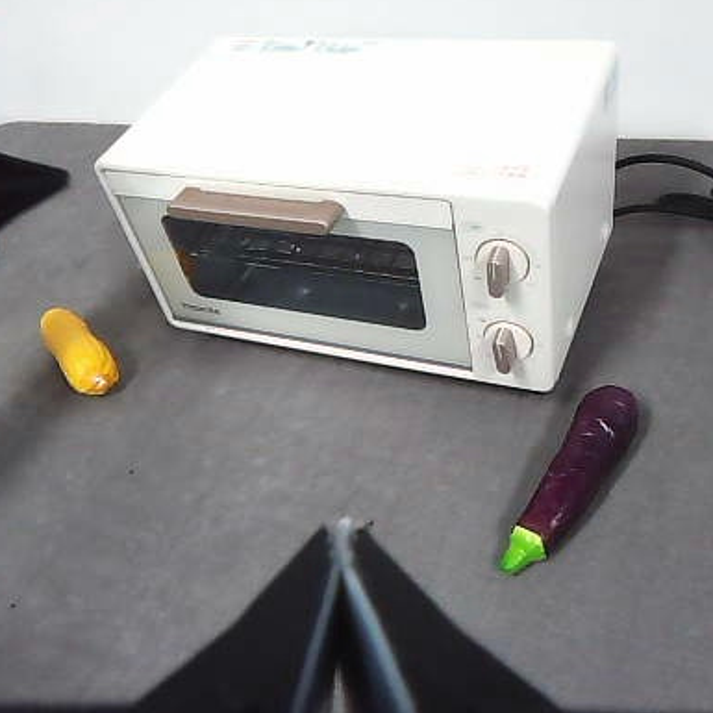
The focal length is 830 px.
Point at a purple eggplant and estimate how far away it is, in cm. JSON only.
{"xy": [602, 428], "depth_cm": 59.1}
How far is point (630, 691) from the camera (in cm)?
50.7
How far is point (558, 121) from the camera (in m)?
0.570
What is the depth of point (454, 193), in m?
0.537
